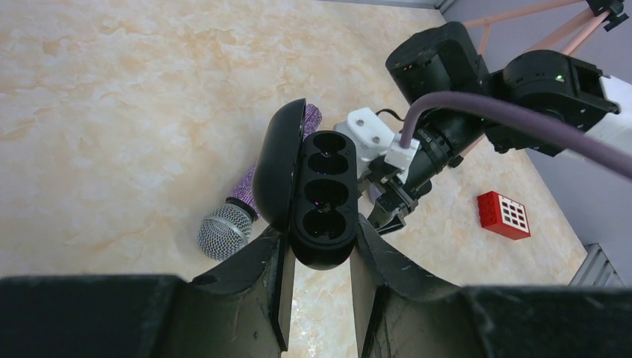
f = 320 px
What depth would a depth sensor at the camera report for pixel (32, 51)?

32.6 cm.

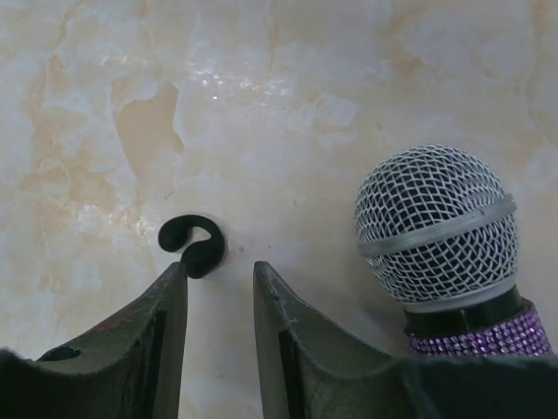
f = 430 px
What depth would a depth sensor at the camera report for pixel (60, 91)?

18.1 cm.

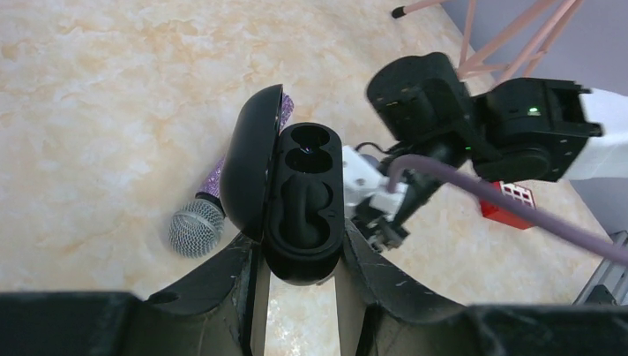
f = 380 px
What depth would a depth sensor at the camera report for pixel (413, 79)?

30.1 cm.

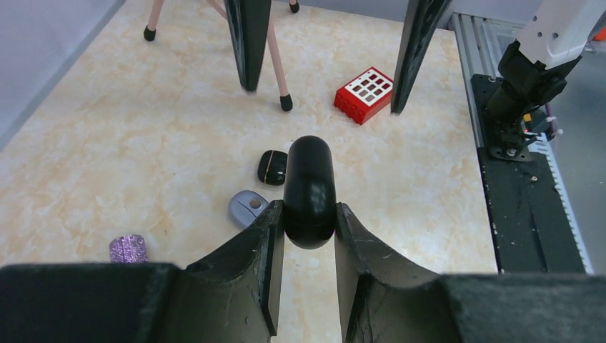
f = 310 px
What depth would a depth sensor at the camera report for pixel (426, 172)?

48.0 cm.

